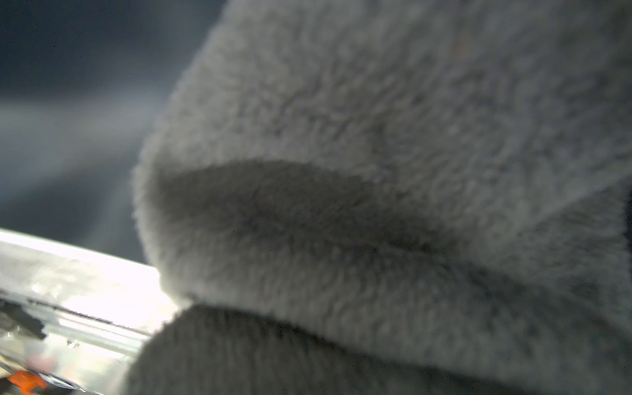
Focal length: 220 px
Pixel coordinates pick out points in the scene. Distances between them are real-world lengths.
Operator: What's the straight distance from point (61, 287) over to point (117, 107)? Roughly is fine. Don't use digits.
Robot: Seventeen centimetres.
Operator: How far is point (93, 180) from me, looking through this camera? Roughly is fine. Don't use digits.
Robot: Eight centimetres.
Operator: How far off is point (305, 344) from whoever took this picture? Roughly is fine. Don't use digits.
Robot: Five centimetres.
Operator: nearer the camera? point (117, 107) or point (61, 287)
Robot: Point (117, 107).
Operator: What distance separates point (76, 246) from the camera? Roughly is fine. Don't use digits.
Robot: Eleven centimetres.
